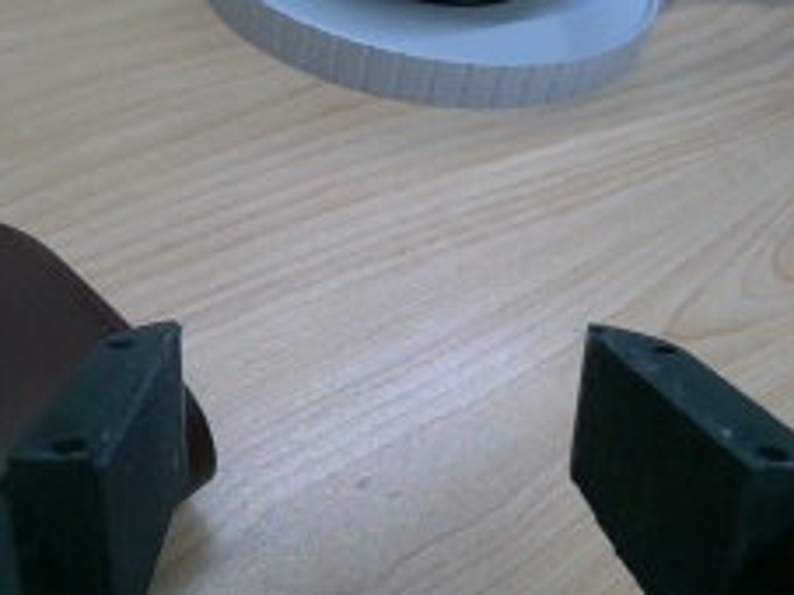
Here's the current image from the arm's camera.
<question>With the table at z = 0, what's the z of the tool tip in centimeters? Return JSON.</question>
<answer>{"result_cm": 4.1}</answer>
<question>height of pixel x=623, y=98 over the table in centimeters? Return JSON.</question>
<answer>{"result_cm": 0.0}</answer>
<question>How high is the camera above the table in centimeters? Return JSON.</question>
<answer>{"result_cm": 13.2}</answer>
